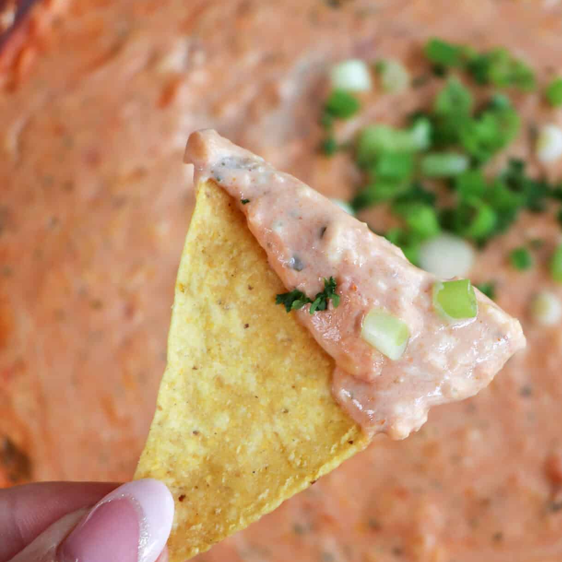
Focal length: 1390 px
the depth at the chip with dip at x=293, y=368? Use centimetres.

19.0 centimetres

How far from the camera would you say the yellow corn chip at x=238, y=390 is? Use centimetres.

19.1 centimetres

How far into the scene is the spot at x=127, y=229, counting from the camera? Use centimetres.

27.0 centimetres

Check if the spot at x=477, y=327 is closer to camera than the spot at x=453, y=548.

Yes

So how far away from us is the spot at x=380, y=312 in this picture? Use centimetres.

18.4 centimetres

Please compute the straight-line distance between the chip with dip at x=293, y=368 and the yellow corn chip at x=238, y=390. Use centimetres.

0.8 centimetres

